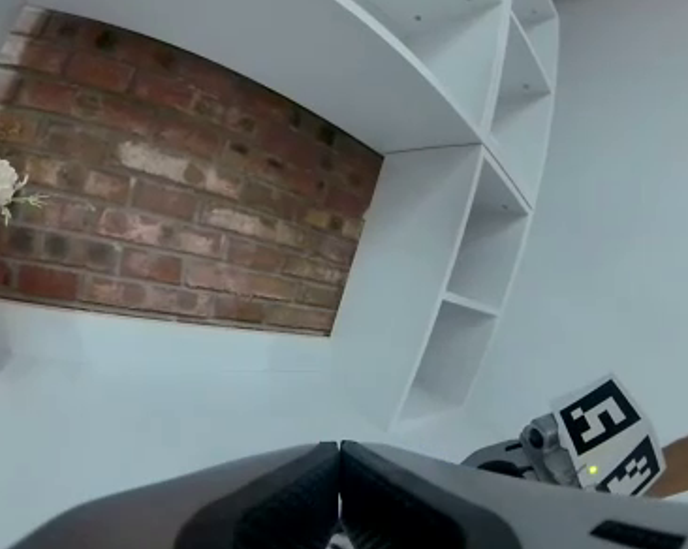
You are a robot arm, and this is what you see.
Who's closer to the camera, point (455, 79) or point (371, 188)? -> Point (455, 79)
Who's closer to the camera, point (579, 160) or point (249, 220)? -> Point (249, 220)
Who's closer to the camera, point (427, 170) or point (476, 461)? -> Point (476, 461)
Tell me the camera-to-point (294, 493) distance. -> Approximately 70 mm
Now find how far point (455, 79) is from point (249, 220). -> Approximately 480 mm
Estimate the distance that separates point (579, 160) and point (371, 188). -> Approximately 759 mm
